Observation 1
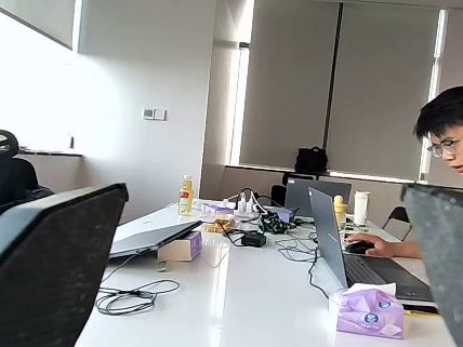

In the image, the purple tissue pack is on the right.
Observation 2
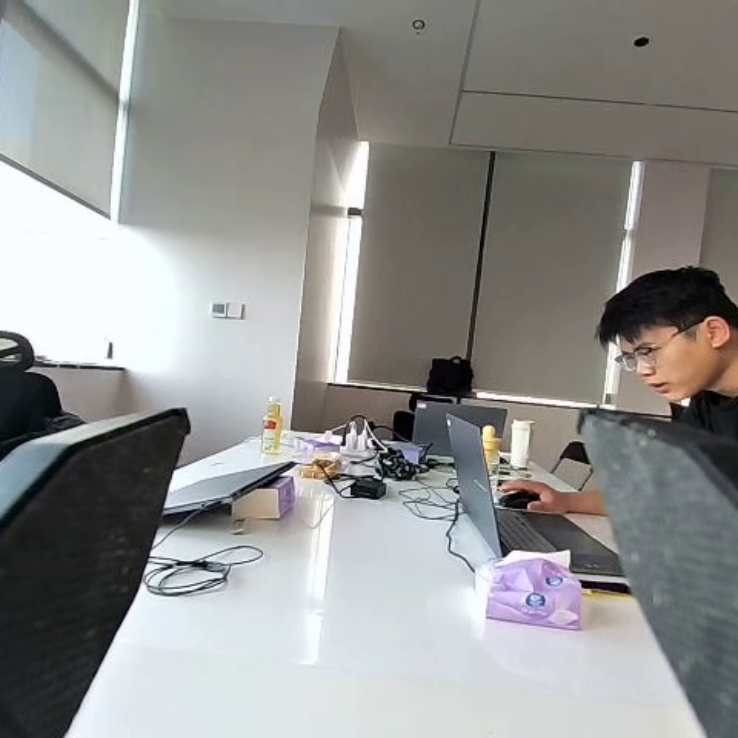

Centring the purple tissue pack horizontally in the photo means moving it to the left.
